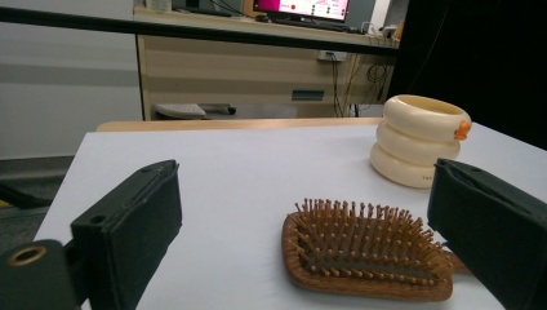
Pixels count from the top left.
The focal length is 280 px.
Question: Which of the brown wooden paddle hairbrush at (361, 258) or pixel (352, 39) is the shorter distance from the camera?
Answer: brown wooden paddle hairbrush at (361, 258)

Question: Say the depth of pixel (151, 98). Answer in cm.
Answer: 139.7

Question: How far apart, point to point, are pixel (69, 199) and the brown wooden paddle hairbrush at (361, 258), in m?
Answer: 0.264

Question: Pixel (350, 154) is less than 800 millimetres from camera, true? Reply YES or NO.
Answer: YES.

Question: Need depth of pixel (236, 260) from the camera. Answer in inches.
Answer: 8.7

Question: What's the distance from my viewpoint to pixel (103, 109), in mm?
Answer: 1294

